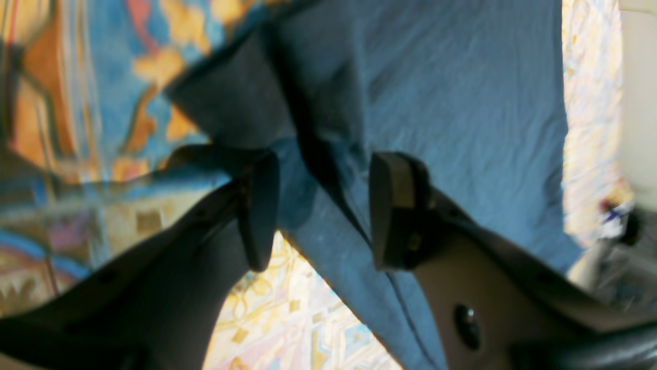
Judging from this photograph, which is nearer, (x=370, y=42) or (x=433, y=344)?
(x=370, y=42)

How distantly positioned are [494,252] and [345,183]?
0.10 m

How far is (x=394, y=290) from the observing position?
21.4 cm

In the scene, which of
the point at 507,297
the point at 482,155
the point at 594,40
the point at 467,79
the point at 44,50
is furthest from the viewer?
the point at 594,40

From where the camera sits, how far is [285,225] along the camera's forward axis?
0.14m

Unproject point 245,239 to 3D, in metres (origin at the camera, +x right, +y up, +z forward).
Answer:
(-0.028, -0.016, 0.089)

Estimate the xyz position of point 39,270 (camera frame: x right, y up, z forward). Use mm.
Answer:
(-97, -27, 89)

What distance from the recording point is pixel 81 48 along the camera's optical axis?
0.274 ft

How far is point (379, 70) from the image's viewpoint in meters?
0.16

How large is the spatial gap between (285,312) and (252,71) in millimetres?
126

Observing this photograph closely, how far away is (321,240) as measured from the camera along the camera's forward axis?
0.16 meters

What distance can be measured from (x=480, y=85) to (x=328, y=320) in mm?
217

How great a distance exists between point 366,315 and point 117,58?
201 mm

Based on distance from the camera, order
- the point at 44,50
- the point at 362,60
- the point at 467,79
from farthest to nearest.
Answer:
the point at 467,79 > the point at 362,60 > the point at 44,50

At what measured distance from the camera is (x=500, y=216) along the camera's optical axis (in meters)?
0.32

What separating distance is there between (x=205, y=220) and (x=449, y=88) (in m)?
0.19

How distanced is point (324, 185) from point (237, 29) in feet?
0.27

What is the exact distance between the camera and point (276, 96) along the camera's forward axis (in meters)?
0.13

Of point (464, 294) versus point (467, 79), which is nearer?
point (464, 294)

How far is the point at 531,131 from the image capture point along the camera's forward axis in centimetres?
32.1

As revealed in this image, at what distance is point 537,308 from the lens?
52 mm

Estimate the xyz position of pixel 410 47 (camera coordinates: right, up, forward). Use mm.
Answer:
(46, 86, 170)
